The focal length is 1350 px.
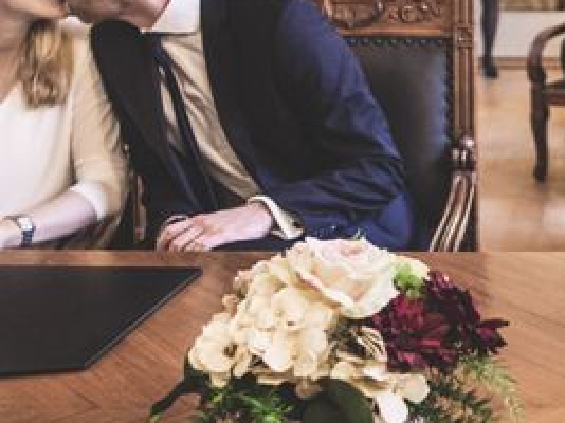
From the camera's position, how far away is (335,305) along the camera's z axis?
3.65 feet

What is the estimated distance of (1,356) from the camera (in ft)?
5.19

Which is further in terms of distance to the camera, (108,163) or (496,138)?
(496,138)

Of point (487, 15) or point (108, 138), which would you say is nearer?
point (108, 138)

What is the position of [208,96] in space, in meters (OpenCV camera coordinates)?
(-0.14, -0.22, 2.59)

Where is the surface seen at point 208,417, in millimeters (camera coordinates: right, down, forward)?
(-62, 174, 1162)

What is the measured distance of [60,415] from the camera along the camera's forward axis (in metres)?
1.41

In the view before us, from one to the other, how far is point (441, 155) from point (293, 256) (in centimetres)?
153

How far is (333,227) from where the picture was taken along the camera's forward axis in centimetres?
244

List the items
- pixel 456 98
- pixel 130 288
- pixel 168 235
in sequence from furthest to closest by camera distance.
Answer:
1. pixel 456 98
2. pixel 168 235
3. pixel 130 288

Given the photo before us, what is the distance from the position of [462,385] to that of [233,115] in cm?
142

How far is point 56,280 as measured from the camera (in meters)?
1.89

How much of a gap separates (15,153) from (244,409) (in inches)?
59.6

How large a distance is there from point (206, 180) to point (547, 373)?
1244 mm

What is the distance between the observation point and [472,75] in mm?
2651

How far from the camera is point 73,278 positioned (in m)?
1.89

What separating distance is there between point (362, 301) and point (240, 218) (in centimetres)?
125

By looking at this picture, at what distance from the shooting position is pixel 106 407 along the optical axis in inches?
56.0

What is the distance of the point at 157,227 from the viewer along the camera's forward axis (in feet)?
8.39

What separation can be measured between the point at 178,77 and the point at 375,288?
154cm

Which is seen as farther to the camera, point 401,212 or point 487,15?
point 487,15

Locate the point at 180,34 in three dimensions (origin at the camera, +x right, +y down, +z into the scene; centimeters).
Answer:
(-19, -33, 255)

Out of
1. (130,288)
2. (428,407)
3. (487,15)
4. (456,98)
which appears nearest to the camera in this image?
(428,407)
